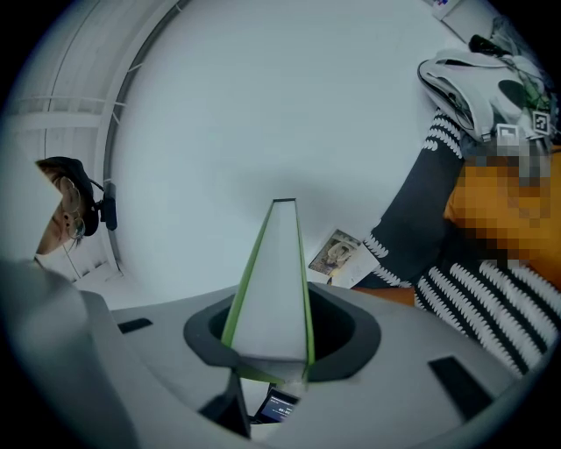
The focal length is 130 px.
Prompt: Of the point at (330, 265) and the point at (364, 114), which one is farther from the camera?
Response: In this photo, of the point at (364, 114) and the point at (330, 265), the more distant one is the point at (330, 265).

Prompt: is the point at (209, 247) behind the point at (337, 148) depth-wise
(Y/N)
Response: Y

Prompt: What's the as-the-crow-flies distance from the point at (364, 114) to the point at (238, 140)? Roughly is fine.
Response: The straight-line distance between the point at (364, 114) and the point at (238, 140) is 48 centimeters.

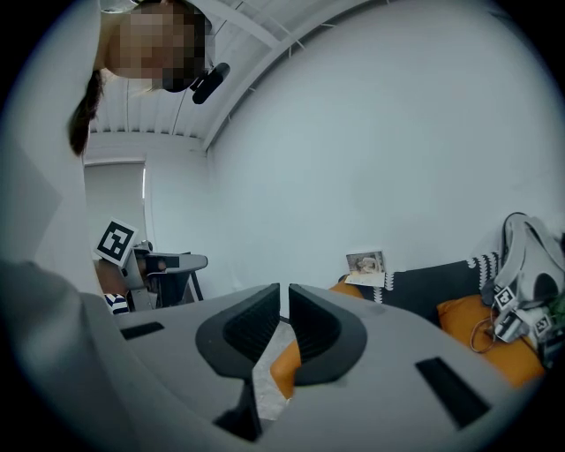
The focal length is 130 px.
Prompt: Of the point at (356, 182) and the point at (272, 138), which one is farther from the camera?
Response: In this photo, of the point at (272, 138) and the point at (356, 182), the more distant one is the point at (272, 138).

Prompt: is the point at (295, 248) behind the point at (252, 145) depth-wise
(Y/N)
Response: N

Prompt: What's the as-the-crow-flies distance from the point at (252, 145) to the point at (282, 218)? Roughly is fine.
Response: The straight-line distance between the point at (252, 145) and the point at (282, 218) is 84 centimeters.

